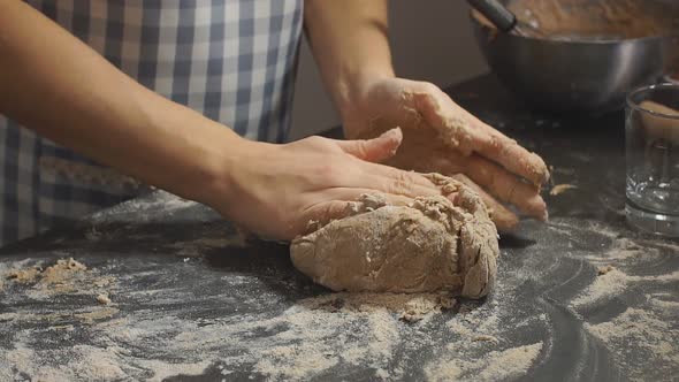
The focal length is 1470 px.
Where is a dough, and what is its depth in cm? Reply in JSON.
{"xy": [405, 246], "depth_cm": 107.4}
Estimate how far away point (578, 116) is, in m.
1.39
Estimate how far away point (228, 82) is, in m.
1.29
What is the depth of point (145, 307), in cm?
106.3
